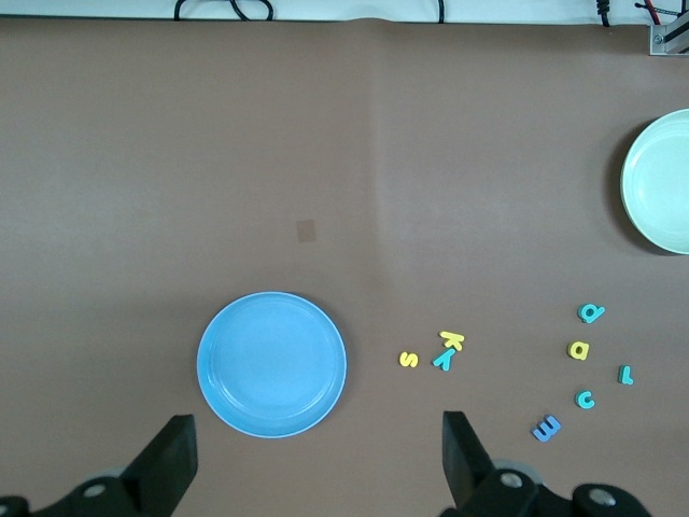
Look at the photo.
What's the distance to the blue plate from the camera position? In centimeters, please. That's 57.2 centimetres.
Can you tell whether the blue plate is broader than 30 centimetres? No.
